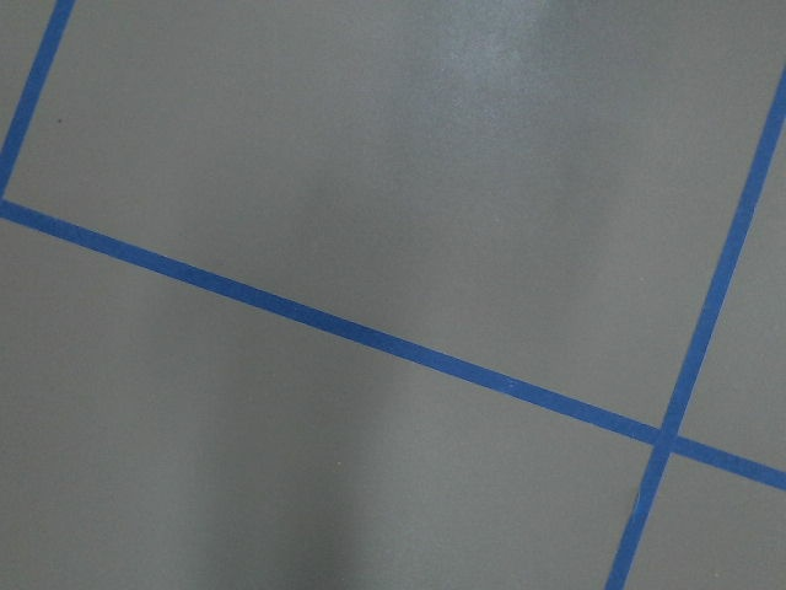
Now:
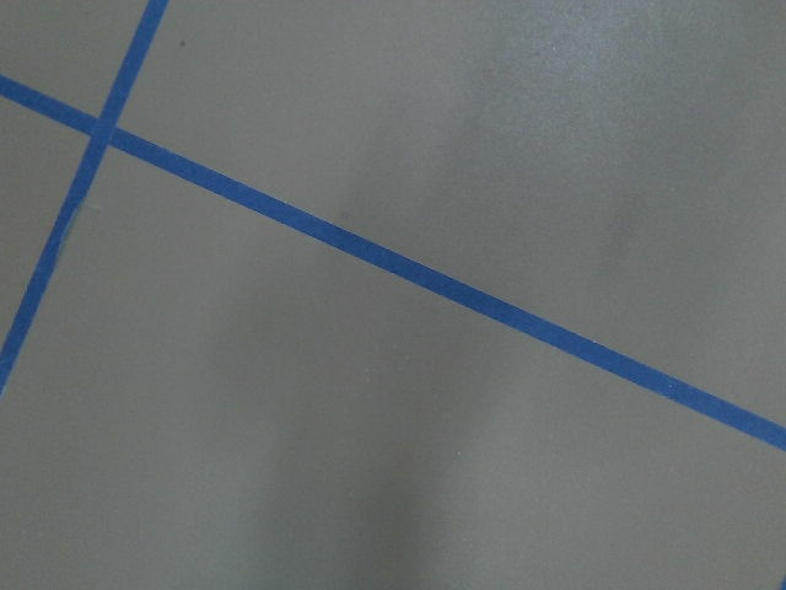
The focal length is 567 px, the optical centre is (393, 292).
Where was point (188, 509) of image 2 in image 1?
[96, 545]
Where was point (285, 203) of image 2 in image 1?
[164, 256]
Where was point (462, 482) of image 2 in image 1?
[344, 490]
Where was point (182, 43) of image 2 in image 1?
[59, 120]
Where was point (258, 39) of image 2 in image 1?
[129, 113]
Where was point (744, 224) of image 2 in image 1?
[558, 244]
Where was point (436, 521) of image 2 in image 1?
[324, 528]
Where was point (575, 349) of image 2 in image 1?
[430, 362]
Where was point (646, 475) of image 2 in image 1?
[500, 464]
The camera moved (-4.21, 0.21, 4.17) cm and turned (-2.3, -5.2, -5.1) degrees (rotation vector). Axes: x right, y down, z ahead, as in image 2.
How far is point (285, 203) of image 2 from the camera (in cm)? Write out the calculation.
In image 1: (164, 256)
Lens distortion: small
Without the rotation = (164, 256) rotated by (2.3, 5.2, 5.1) degrees = (226, 217)
Shift in x = 226 − 285 = -59 px
Pixels from centre = 226 − 393 = -167 px
Depth = (focal length × move right − pixels from centre × move ahead) ÷ shift = (567 × (-4.21) − (-167) × 4.17) ÷ (-59) = (-2387.07 − (-696.39)) ÷ (-59) = -1690.68 ÷ (-59) = 28.7 cm
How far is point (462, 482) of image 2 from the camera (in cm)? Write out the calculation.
In image 1: (344, 490)
Lens distortion: small
Without the rotation = (344, 490) rotated by (2.3, 5.2, 5.1) degrees = (380, 461)
Shift in x = 380 − 462 = -82 px
Pixels from centre = 380 − 393 = -13 px
Depth = (focal length × move right − pixels from centre × move ahead) ÷ shift = (567 × (-4.21) − (-13) × 4.17) ÷ (-82) = (-2387.07 − (-54.21)) ÷ (-82) = -2332.86 ÷ (-82) = 28.4 cm
